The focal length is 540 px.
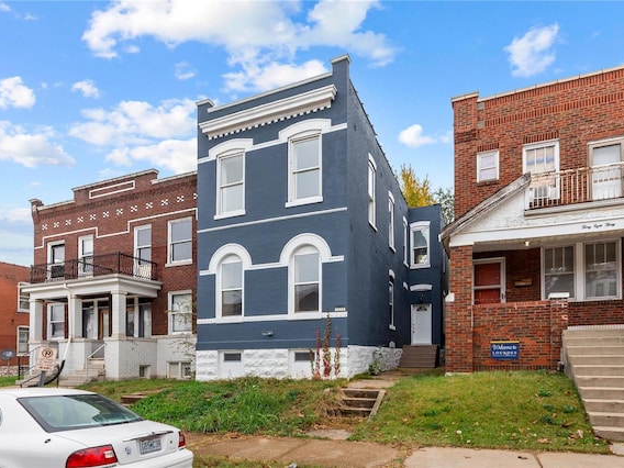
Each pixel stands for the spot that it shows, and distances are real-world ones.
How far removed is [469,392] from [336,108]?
28.5ft

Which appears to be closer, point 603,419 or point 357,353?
point 603,419

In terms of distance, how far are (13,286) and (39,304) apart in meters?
10.3

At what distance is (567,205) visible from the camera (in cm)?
1274

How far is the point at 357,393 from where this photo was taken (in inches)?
478

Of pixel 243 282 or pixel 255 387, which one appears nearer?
pixel 255 387

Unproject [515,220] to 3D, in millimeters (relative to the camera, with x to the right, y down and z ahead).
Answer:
(4880, -330, 13206)

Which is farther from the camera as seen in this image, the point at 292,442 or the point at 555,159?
the point at 555,159

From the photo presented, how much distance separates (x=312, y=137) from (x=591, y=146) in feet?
24.7

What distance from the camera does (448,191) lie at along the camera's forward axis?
41340 mm

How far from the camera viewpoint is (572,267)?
47.0 ft

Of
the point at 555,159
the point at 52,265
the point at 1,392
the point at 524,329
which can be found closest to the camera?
the point at 1,392

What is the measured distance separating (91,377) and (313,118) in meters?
12.5

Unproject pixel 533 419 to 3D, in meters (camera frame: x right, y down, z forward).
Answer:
(3.75, 3.14, 9.34)

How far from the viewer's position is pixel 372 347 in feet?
55.5

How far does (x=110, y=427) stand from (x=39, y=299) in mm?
19431

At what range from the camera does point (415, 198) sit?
1429 inches

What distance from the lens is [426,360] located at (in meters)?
19.5

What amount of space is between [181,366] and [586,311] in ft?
45.8

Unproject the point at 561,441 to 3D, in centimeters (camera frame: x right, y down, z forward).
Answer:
(383, 318, 847)

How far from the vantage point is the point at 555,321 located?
40.5 feet

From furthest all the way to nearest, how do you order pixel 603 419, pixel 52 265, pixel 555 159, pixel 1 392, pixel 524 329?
pixel 52 265, pixel 555 159, pixel 524 329, pixel 603 419, pixel 1 392

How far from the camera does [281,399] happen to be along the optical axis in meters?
12.1
